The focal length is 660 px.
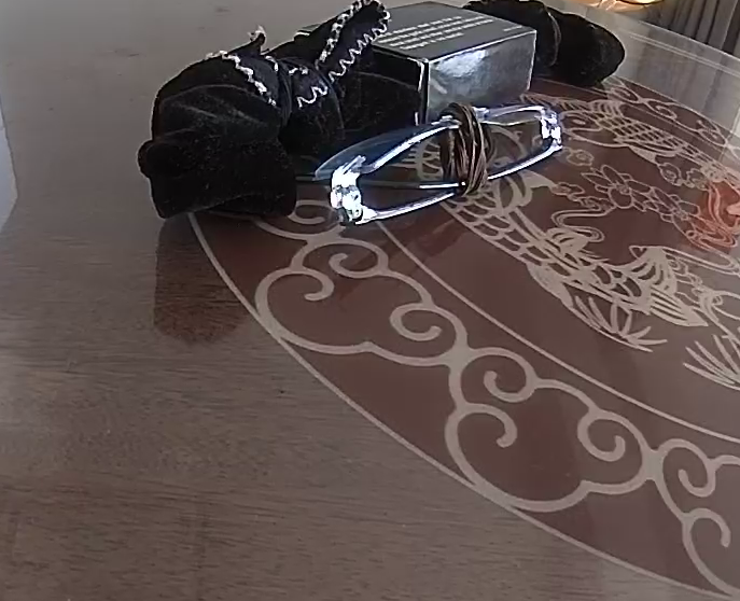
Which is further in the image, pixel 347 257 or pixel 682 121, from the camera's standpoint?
pixel 682 121

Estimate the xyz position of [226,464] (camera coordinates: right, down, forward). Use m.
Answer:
(-0.029, 0.034, 0.130)

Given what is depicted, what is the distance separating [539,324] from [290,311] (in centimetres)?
6.9

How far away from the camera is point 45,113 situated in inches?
9.34

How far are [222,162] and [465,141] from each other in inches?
3.31

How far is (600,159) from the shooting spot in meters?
0.27

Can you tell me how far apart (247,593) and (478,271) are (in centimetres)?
11.7

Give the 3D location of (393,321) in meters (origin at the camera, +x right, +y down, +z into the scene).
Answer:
(0.006, 0.005, 0.171)

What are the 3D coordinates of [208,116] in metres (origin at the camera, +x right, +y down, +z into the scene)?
(-0.039, -0.048, 0.162)

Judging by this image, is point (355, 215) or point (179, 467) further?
point (355, 215)

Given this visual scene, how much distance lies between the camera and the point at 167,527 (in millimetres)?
117

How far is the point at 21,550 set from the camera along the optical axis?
0.349ft

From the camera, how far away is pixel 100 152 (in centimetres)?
21.6

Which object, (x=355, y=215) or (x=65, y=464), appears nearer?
(x=65, y=464)

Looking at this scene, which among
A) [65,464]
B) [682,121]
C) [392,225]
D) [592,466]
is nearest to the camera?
[65,464]

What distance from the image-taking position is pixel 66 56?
286mm

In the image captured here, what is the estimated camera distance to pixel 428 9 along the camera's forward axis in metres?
0.28

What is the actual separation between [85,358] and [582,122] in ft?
0.83

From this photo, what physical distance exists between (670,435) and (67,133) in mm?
223

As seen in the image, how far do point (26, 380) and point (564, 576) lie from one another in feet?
0.42

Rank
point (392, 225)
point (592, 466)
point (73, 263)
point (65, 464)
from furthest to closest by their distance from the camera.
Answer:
point (392, 225) > point (73, 263) > point (592, 466) > point (65, 464)

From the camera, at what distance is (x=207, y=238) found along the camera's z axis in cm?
18.5

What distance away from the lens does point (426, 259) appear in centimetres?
19.4
